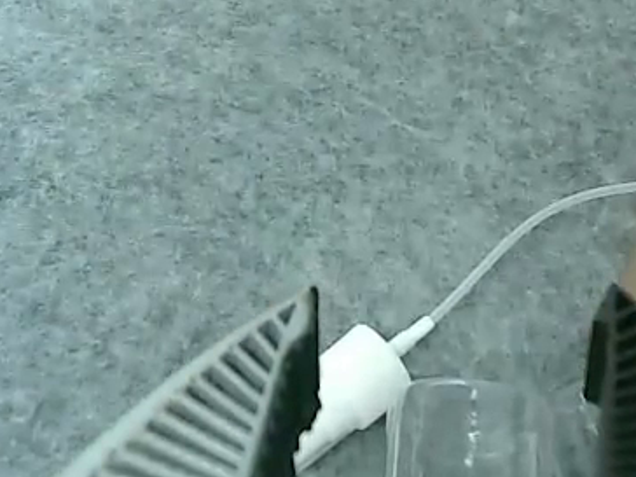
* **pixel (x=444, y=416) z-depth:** 0.209 meters.
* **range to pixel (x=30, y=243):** 0.226 meters.
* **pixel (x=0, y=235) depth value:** 0.227 meters.
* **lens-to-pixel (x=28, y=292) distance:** 0.220 meters.
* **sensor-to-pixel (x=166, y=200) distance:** 0.233 meters.
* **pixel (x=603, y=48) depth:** 0.267 meters.
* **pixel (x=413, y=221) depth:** 0.234 meters.
